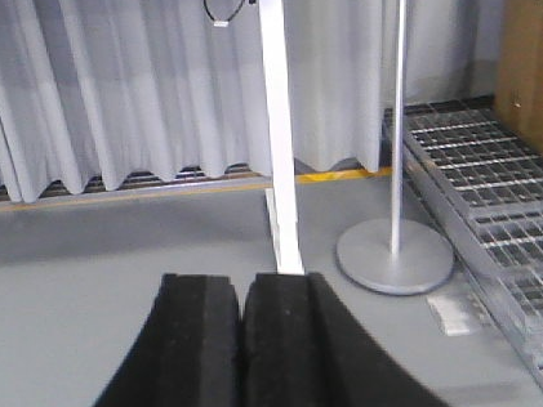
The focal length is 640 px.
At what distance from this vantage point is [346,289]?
5.026ft

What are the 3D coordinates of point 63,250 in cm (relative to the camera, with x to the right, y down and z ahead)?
(-56.2, 12.7, 172.9)

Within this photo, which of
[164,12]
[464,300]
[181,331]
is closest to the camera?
[181,331]

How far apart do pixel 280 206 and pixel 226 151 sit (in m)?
0.53

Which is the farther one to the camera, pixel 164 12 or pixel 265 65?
pixel 164 12

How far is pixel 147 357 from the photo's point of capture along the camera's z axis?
0.10 meters

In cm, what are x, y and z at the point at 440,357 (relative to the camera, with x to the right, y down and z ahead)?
(33.7, 30.7, 134.2)

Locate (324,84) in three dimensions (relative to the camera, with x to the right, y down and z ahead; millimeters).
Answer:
(152, -342, 1822)

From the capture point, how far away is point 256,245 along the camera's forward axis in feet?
5.57

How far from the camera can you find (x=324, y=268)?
1.61 m

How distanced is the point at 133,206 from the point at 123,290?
37.9 centimetres

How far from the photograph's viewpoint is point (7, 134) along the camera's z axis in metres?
1.77

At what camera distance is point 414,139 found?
5.762ft

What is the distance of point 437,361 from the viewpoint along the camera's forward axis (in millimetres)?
1336

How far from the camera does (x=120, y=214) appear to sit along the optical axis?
6.093 feet

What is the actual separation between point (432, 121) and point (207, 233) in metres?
0.71

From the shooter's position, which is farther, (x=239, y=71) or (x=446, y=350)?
(x=239, y=71)

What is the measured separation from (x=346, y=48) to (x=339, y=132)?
0.27 metres

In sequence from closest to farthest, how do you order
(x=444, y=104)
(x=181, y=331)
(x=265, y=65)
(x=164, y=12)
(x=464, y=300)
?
(x=181, y=331), (x=265, y=65), (x=464, y=300), (x=164, y=12), (x=444, y=104)

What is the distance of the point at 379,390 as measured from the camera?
8.5 cm

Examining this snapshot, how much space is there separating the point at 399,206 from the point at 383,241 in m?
0.14

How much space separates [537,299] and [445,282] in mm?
235

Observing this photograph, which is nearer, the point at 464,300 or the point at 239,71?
the point at 464,300
